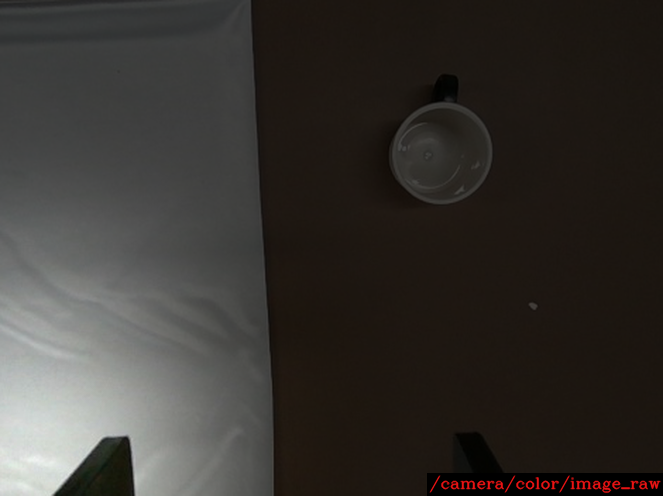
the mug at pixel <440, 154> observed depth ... 59.1 cm
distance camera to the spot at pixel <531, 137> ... 59.4 cm
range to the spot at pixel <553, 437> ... 63.8 cm
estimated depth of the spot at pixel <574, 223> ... 60.4 cm
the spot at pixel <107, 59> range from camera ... 58.2 cm
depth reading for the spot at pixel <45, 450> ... 64.0 cm
